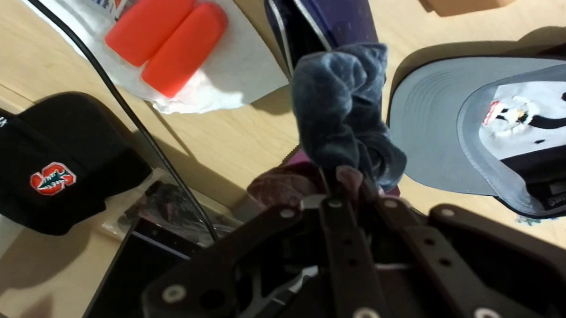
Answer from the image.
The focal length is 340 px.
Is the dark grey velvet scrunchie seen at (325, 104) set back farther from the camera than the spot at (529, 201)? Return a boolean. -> false
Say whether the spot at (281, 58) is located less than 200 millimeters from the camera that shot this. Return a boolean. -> false
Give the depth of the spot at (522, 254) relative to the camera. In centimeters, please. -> 10.1 centimeters
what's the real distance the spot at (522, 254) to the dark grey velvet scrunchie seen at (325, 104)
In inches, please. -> 3.7 inches
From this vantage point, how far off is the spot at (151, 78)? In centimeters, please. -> 36.2 centimeters
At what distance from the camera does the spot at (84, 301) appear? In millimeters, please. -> 553 millimeters
